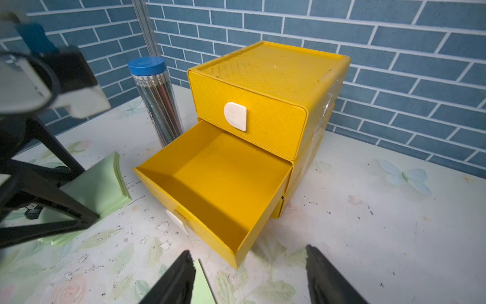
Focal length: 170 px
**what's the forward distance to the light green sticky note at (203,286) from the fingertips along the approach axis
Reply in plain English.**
It's 8.9 cm.

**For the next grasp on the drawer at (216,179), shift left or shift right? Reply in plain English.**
Left, I think.

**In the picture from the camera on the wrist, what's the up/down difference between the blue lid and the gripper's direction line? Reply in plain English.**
The blue lid is 8.9 cm up.

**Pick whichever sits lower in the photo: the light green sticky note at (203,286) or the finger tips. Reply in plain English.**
In the photo, the light green sticky note at (203,286) appears lower than the finger tips.

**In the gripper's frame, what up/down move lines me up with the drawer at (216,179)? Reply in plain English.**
Move the gripper 7.8 cm down.

